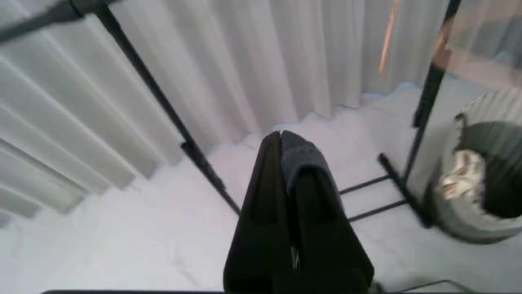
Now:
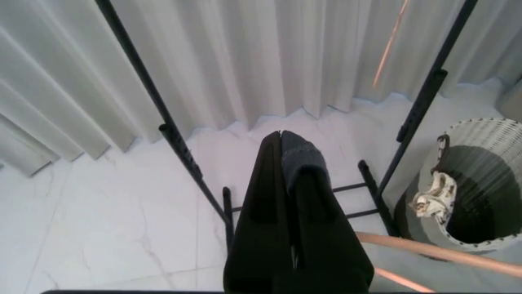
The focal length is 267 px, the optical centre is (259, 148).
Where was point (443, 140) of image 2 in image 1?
[460, 119]
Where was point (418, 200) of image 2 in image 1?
[444, 182]
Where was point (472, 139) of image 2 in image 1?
[491, 114]
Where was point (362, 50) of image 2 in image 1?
[363, 45]
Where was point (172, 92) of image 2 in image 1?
[186, 114]
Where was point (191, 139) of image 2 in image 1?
[210, 156]
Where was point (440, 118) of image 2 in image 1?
[455, 101]
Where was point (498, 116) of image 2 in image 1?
[515, 87]
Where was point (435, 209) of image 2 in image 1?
[464, 189]
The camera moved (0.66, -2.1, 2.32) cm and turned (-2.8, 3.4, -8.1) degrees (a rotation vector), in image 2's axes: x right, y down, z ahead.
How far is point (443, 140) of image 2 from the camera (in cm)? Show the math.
Same point in image 1: (460, 119)
Lens distortion: small
Without the rotation = (460, 119) rotated by (2.8, -3.4, 8.1) degrees = (440, 134)
Disparity in y = 134 - 140 = -6 px, too small to triangulate
Depth by eye ≈ 82.2 cm
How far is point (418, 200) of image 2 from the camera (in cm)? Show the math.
Same point in image 1: (444, 182)
Lens distortion: small
Without the rotation = (444, 182) rotated by (2.8, -3.4, 8.1) degrees = (415, 191)
Disparity in y = 191 - 200 = -9 px, too small to triangulate
Depth by eye ≈ 77.5 cm
